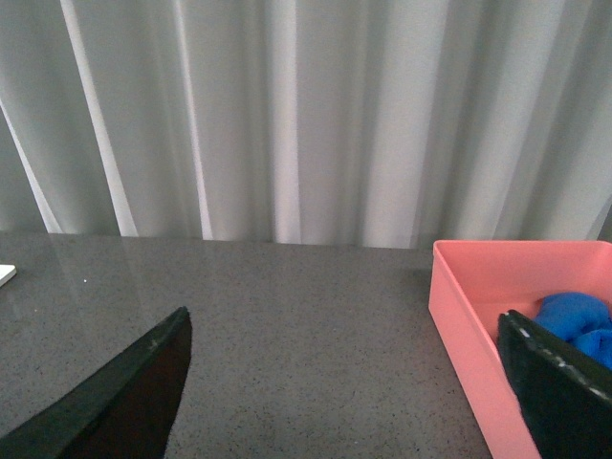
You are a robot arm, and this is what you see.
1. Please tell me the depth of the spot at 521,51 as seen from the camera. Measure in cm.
51.9 cm.
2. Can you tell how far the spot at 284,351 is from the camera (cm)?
47.6 cm.
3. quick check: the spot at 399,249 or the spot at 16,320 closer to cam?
The spot at 16,320.
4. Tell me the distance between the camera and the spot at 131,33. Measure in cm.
57.2 cm.
